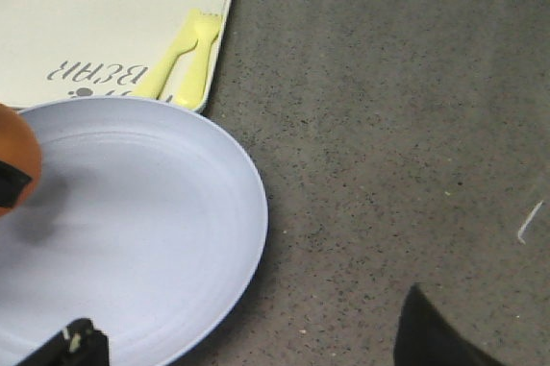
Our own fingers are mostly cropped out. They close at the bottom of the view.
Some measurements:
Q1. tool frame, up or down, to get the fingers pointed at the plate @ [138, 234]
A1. down

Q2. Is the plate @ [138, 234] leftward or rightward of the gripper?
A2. left

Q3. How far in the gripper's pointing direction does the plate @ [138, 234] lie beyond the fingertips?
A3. 0.188 metres

